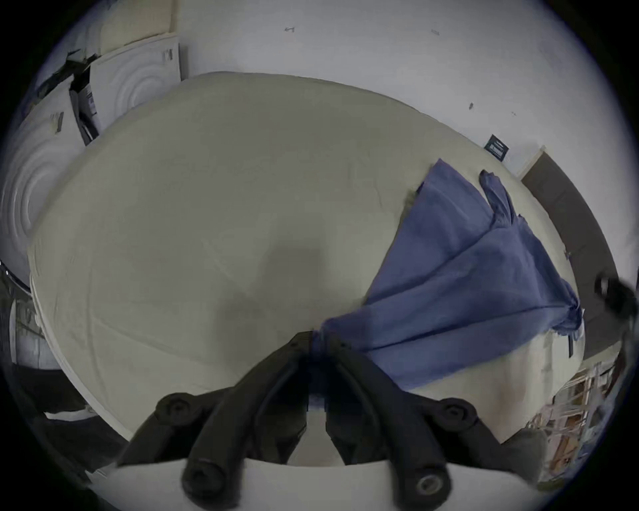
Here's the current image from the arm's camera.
From the viewpoint of this photo, the surface at [376, 155] is 0.262 m away.
From the viewpoint of this photo, the surface at [187, 117] is 0.260 m away.
From the viewpoint of this photo, the surface at [369, 235] is 0.179 m away.
From the viewpoint of this photo, the surface at [406, 147] is 0.310 m away.
From the viewpoint of this photo, the surface at [235, 100] is 0.320 m away.
From the viewpoint of this photo, the surface at [339, 218] is 0.182 m away.
The segment joining the surface at [187, 117] and the surface at [235, 100] has a length of 0.126 m.
The surface at [406, 147] and the surface at [237, 144] are 0.307 m apart.
